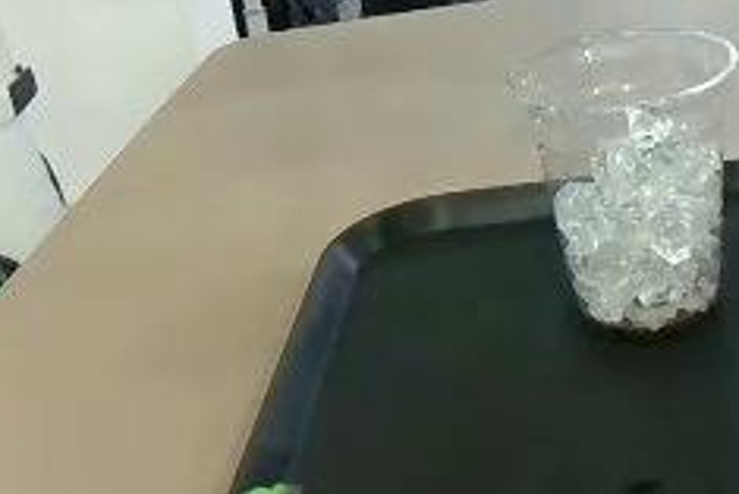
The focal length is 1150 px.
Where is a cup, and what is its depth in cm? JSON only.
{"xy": [627, 171], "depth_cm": 40.9}
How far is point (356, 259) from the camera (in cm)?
53.9
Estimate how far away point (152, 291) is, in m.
0.550
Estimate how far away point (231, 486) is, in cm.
37.8
